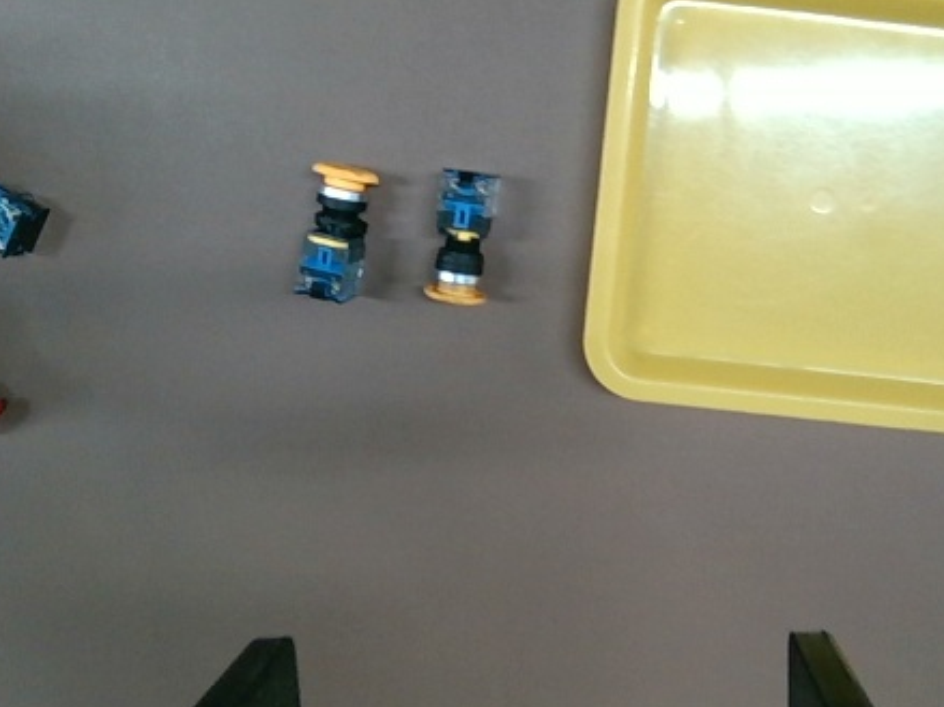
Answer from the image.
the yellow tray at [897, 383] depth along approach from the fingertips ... 37 cm
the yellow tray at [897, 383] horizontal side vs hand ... right
